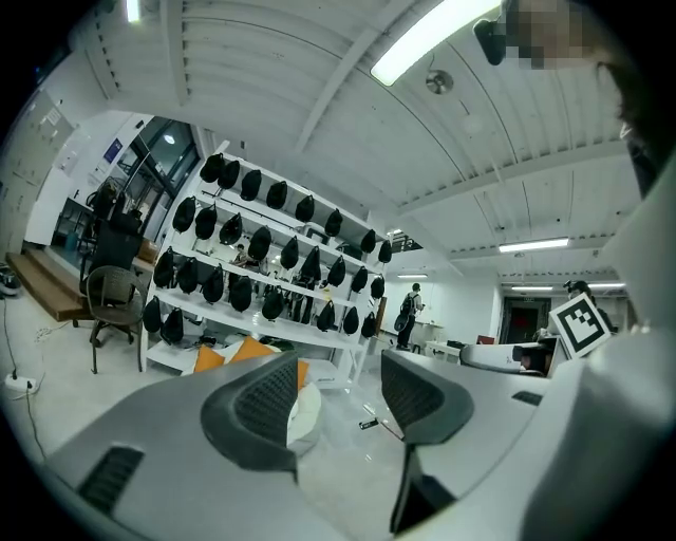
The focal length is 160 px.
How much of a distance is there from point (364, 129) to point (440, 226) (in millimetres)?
2270

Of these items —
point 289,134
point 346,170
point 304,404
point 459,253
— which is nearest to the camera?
point 304,404

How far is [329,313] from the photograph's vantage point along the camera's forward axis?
1344mm

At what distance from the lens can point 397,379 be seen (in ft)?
0.299

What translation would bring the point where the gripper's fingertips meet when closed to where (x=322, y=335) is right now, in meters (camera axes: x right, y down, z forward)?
(-0.183, 0.587, 1.453)

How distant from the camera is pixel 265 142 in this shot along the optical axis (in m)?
1.858

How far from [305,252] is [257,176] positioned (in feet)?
2.611

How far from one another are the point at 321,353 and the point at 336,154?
109.58 inches

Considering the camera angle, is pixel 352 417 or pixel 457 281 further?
pixel 457 281

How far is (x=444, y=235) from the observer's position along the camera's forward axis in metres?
3.006

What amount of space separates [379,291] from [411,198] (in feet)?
5.949

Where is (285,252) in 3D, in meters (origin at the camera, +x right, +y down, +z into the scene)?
(-0.420, -0.163, 1.196)

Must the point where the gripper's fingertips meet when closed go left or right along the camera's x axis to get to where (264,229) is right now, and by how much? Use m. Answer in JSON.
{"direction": "left", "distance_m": 0.572}

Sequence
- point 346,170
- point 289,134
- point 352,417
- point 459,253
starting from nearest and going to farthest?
point 352,417
point 289,134
point 346,170
point 459,253

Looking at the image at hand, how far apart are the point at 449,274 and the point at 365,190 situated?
3.807 metres

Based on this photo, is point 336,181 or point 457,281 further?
point 457,281

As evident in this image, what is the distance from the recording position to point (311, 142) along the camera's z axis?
71.96 inches

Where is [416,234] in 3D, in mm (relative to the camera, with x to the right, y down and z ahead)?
(1548, -786, 2990)

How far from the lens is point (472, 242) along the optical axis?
2.860 metres

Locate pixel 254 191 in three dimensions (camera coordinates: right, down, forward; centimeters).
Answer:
(-68.0, -64.6, 109.9)

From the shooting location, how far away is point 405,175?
2.018 m

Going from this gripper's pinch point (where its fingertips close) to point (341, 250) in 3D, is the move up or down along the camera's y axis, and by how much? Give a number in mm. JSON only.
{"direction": "up", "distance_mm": 296}

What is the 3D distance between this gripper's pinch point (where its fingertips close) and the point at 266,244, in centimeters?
118.9

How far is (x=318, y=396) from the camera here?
0.963 m

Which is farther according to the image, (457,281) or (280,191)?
(457,281)

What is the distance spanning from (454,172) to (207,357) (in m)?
3.139

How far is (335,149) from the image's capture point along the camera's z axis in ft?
6.188
